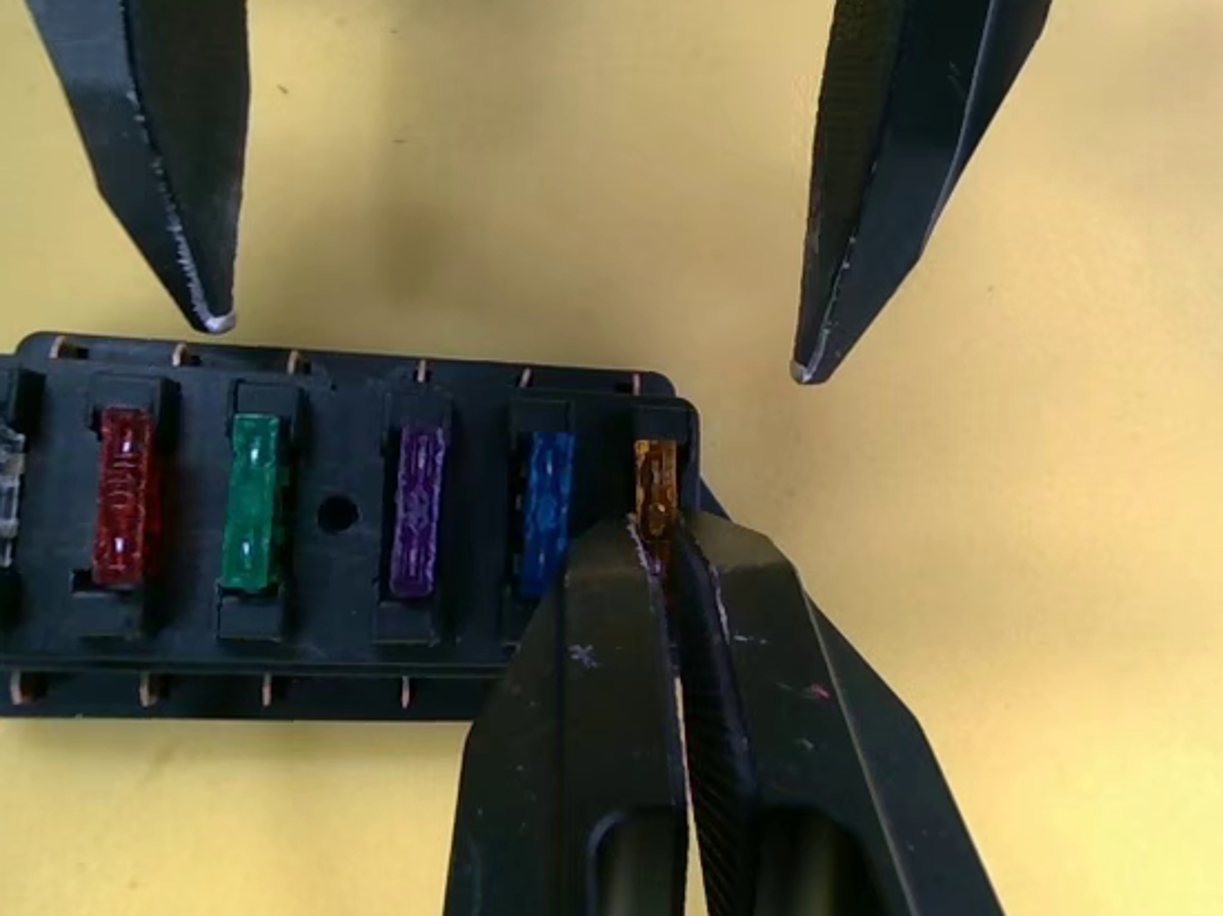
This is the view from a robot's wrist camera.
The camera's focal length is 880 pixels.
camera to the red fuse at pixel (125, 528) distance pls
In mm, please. It's 99 mm away.
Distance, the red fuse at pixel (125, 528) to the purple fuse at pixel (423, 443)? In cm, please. roughly 3.5 cm
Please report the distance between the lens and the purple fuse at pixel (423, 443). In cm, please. The camera is 10.6 cm from the purple fuse at pixel (423, 443).
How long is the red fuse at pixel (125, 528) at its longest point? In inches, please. Approximately 0.8 in.
